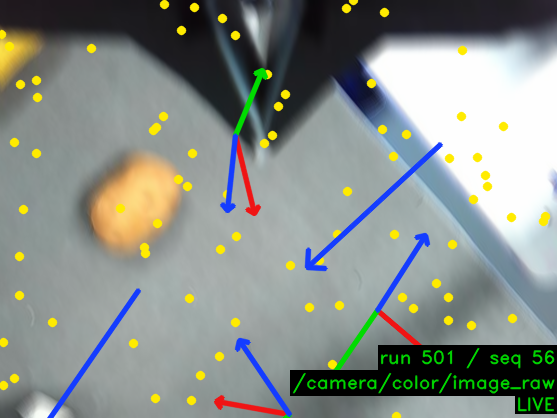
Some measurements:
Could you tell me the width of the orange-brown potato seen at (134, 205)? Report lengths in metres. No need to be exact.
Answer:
0.06
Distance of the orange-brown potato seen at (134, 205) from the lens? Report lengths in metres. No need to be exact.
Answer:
0.42
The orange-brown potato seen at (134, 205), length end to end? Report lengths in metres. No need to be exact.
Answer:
0.09
